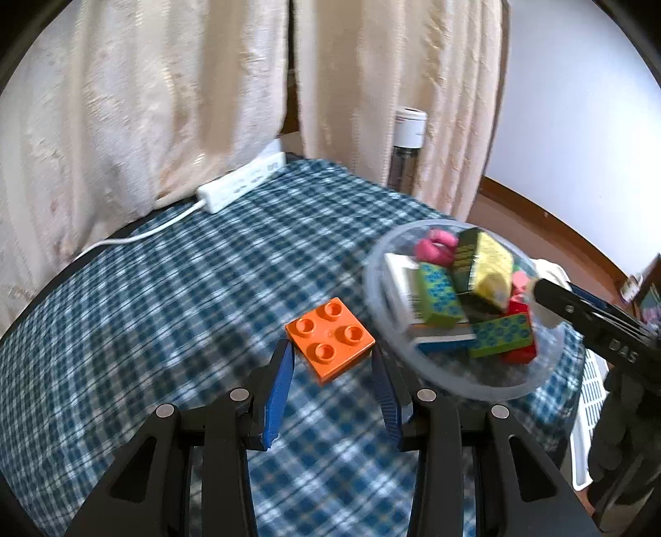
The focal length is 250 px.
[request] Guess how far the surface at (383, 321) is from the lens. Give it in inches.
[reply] 7.7 in.
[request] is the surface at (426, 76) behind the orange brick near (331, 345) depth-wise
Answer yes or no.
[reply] Yes.
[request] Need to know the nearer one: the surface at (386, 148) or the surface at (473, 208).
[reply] The surface at (386, 148).
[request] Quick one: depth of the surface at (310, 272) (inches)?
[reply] 10.7 in.
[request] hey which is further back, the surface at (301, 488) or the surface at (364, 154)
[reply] The surface at (364, 154).
